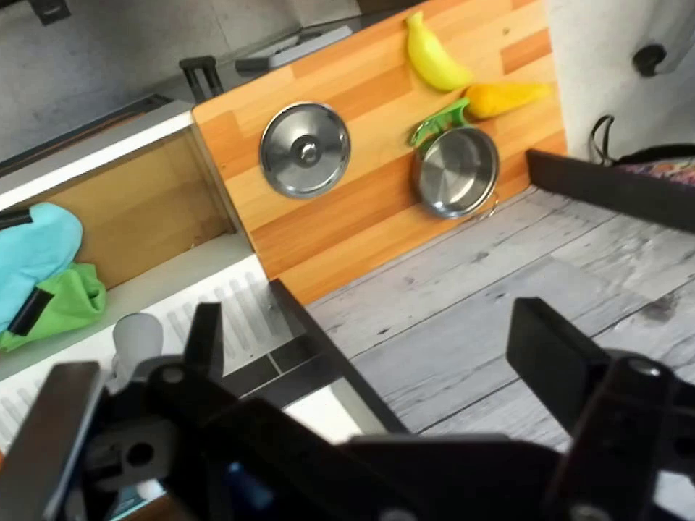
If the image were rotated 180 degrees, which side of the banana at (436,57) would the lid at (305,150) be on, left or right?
Right
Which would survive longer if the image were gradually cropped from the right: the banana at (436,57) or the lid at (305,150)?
The lid
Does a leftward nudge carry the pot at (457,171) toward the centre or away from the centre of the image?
Toward the centre
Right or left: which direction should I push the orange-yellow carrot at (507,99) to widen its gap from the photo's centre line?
Right
